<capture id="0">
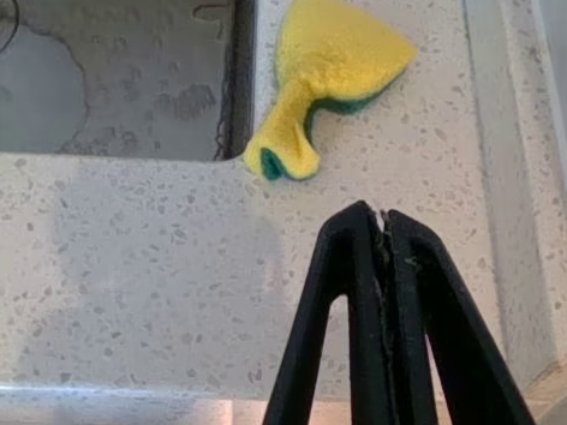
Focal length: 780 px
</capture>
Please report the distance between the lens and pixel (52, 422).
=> About 30.8 cm.
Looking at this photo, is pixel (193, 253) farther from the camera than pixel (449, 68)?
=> No.
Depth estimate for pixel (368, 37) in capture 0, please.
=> It's roughly 36.8 cm from the lens.
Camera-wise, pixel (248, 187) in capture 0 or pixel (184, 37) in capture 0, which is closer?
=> Should be pixel (248, 187) in capture 0.
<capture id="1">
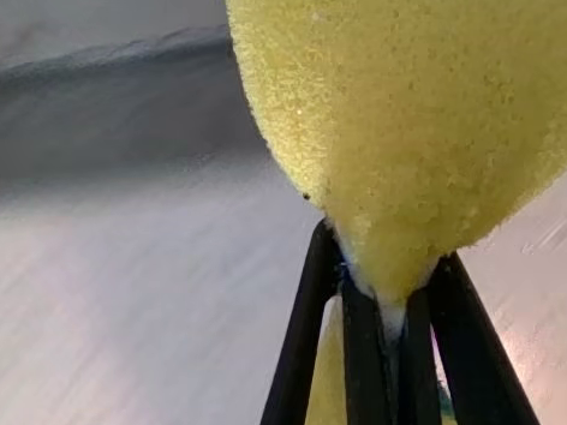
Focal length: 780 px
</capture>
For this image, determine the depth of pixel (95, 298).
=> It's 22.6 cm away.
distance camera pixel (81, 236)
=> 22.1 cm, roughly.
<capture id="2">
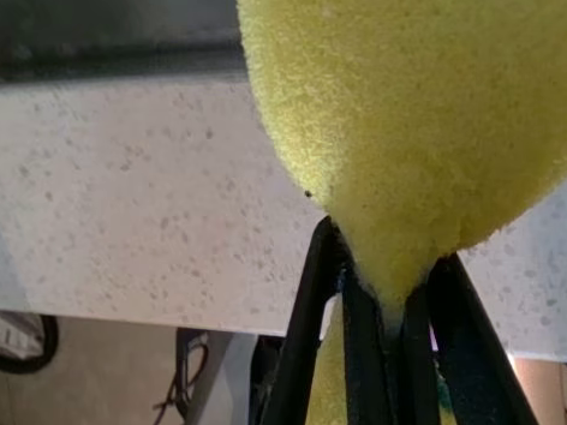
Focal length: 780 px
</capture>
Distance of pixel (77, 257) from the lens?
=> 35.6 cm.
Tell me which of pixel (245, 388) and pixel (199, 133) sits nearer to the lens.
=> Should be pixel (199, 133).
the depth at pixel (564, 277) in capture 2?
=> 26.6 cm, roughly.
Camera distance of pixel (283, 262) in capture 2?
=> Close to 31.2 cm.
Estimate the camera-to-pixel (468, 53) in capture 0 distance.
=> Maybe 38.2 cm.
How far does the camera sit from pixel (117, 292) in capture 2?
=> 35.0 cm from the camera.
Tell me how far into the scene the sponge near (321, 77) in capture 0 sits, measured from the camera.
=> Its depth is about 34.3 cm.
